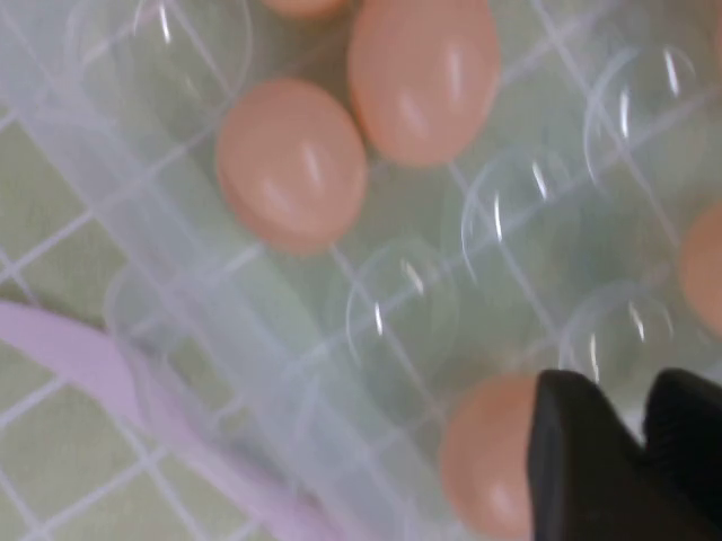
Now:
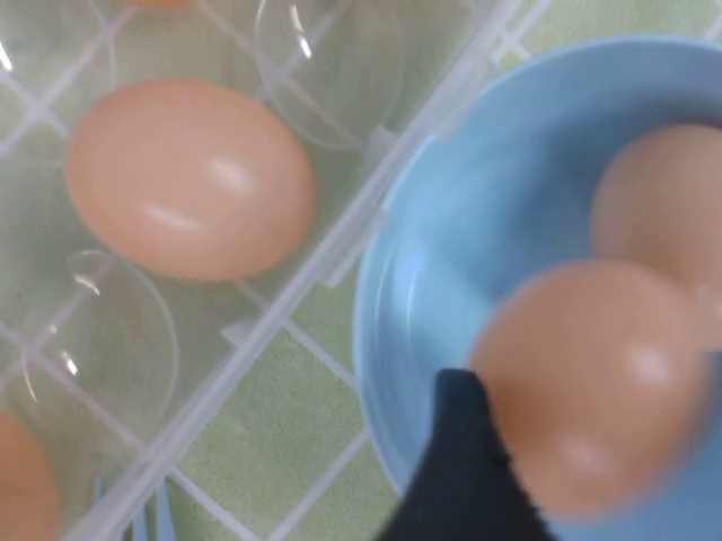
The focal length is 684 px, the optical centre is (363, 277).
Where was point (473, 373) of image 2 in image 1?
on the gripper
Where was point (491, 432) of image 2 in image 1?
on the gripper
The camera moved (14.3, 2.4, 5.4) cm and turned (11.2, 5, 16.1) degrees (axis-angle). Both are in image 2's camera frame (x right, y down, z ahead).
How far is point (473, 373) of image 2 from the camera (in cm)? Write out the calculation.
Same point in image 1: it moves with the camera, so can't triangulate
Estimated depth ≈ 11.4 cm
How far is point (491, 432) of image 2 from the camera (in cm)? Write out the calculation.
Same point in image 1: it moves with the camera, so can't triangulate
Estimated depth ≈ 9.2 cm
